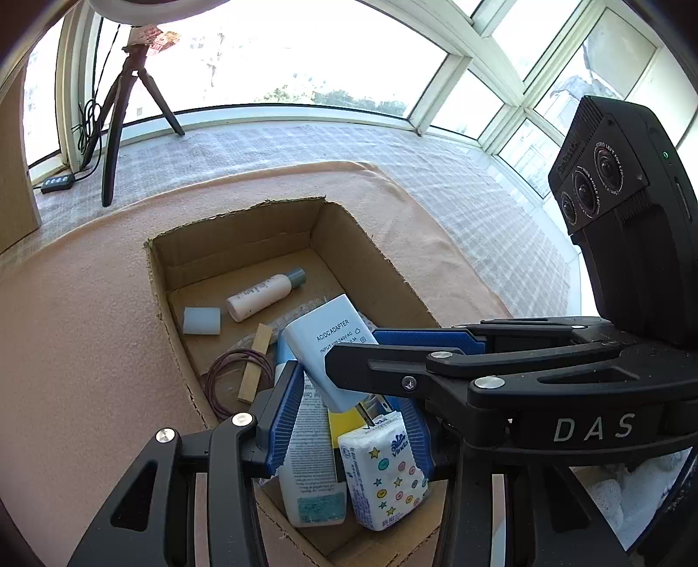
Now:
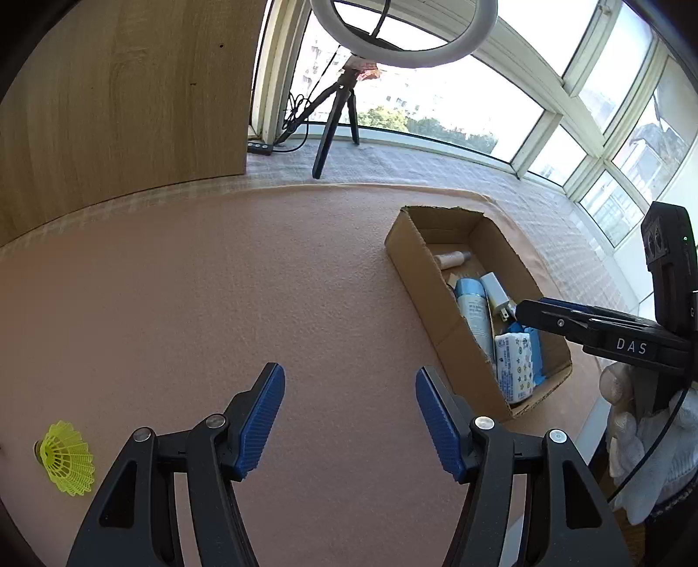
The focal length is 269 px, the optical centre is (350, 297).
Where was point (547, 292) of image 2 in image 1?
[456, 289]
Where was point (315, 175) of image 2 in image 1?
[105, 202]
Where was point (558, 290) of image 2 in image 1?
[476, 276]
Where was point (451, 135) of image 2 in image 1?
[323, 95]
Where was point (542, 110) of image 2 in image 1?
[445, 54]
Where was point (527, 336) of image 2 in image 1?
[399, 431]
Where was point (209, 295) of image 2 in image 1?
out of view
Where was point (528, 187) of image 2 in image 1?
[431, 143]
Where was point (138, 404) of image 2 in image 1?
out of view
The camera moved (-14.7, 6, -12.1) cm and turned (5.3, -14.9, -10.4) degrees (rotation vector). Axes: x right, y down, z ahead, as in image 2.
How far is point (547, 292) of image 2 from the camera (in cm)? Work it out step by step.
Match in image 1: (456, 289)
Lens distortion: too large to triangulate
Depth ~ 41.6 cm
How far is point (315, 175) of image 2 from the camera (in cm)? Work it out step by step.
Match in image 1: (105, 202)
Lens distortion: too large to triangulate
Depth ~ 39.3 cm
